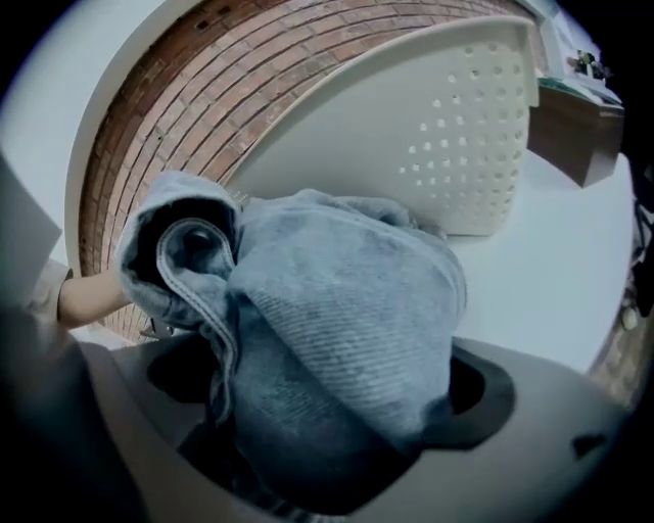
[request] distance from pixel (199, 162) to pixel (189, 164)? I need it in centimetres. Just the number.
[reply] 3.6
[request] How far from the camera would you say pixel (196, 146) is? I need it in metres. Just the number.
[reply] 0.321
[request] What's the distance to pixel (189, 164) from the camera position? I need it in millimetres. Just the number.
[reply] 345
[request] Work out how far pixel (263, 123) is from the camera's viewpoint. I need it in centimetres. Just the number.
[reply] 34.0
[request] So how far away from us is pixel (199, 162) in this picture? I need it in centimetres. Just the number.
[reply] 35.4
